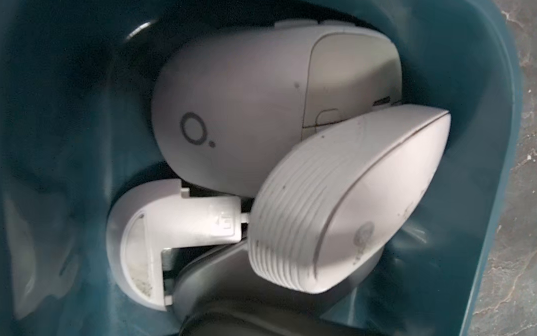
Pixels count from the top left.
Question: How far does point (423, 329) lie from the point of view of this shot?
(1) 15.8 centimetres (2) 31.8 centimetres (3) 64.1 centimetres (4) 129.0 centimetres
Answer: (1) 15.8 centimetres

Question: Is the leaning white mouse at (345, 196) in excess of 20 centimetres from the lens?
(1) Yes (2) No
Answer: (2) No

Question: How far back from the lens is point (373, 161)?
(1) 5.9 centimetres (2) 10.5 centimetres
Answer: (2) 10.5 centimetres

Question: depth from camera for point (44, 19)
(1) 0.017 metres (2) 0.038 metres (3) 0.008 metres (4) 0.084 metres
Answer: (4) 0.084 metres

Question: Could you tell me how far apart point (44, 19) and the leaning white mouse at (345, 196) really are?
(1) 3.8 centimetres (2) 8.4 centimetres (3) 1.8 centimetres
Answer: (2) 8.4 centimetres

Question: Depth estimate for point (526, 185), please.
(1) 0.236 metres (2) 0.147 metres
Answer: (1) 0.236 metres

